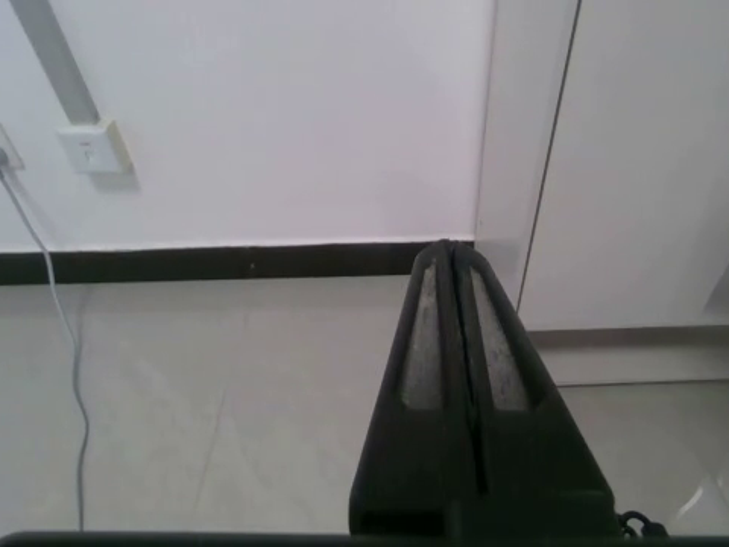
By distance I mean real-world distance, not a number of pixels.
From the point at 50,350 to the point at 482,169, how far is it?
600 mm

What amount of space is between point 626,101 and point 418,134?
0.29 metres

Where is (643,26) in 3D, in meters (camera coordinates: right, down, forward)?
(0.184, -0.163, 0.309)

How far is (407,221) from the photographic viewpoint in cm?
67.8

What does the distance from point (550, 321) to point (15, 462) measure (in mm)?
599

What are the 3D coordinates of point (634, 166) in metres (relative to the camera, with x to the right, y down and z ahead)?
(0.215, -0.086, 0.375)

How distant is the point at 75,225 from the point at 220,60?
0.32m

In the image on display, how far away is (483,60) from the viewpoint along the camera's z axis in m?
0.54

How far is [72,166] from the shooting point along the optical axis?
0.62 metres

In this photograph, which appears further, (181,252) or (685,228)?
(181,252)

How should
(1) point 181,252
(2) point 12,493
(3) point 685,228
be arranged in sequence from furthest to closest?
(1) point 181,252
(2) point 12,493
(3) point 685,228

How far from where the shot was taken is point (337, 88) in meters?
0.57

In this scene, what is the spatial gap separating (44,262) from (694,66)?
0.79 meters

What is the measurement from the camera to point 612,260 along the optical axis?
1.440 feet

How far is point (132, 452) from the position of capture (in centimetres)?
56.8

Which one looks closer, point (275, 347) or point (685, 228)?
point (685, 228)

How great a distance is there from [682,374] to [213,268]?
2.099 ft

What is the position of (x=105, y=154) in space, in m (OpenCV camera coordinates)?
(-0.300, -0.140, 0.606)

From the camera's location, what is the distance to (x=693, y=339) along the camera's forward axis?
0.59 meters

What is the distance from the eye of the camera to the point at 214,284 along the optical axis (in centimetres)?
73.2

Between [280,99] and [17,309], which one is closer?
[280,99]

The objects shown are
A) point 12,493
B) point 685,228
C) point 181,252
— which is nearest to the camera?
point 685,228

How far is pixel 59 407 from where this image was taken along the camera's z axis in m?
0.61
